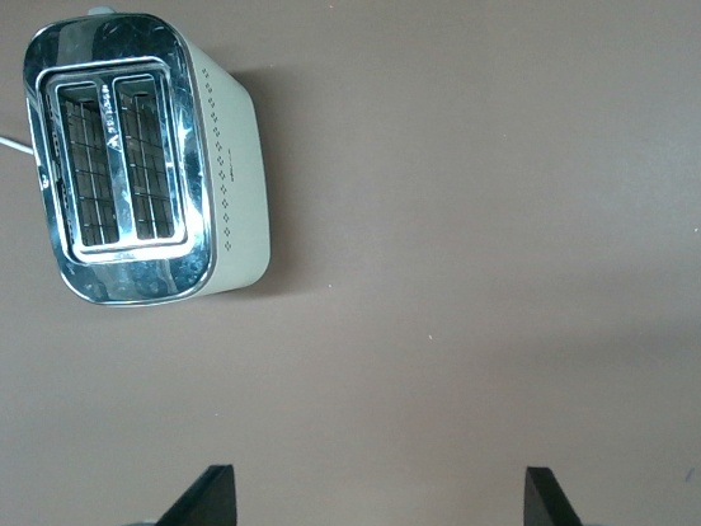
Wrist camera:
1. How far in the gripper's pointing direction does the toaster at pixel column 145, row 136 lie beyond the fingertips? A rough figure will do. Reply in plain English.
The along-axis distance from the fingertips to the toaster at pixel column 145, row 136 works out to 32 cm.
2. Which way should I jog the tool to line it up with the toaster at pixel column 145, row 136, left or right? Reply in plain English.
To line up with the toaster at pixel column 145, row 136, the gripper must shift left.
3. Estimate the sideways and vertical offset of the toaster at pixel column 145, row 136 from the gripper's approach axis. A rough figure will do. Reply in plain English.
In gripper coordinates, pointing the fingers straight at the toaster at pixel column 145, row 136 calls for a shift of 24 cm to the left and 20 cm up.
